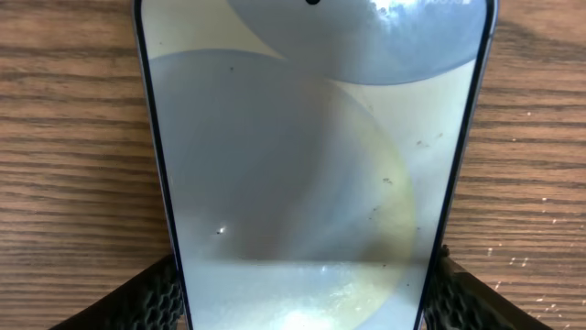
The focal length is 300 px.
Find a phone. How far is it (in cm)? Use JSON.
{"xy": [312, 93], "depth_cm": 6.7}
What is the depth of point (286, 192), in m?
0.077
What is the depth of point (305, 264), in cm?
8.5
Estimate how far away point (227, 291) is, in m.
0.090
